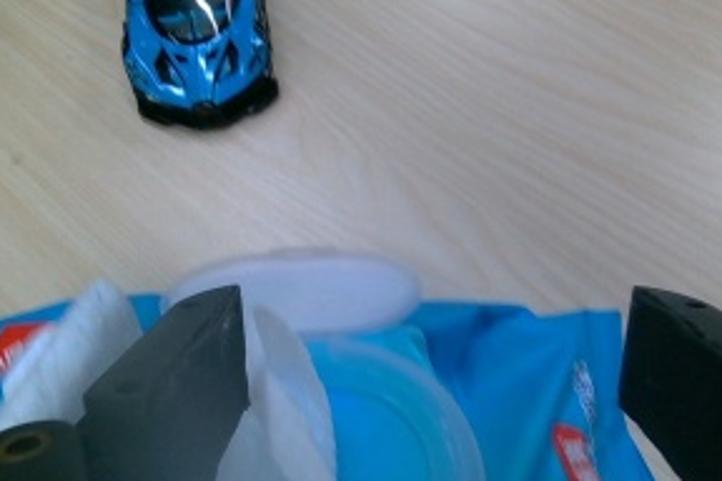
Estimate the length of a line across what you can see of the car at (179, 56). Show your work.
Physical size ≈ 6.5 cm
Edge pixels: (124, 56), (269, 56)
Apparent size = 269 − 124 = 145 px
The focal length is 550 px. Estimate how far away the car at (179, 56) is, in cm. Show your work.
Distance from the camera = focal length × physical size ÷ apparent size = 550 × 6.5 ÷ 145 = 24.7 cm
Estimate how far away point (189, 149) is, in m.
0.25
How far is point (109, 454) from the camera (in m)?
0.06
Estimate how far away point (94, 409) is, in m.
0.06
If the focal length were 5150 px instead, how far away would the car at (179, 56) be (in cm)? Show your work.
Distance from the camera = focal length × physical size ÷ apparent size = 5150 × 6.5 ÷ 145 = 230.9 cm
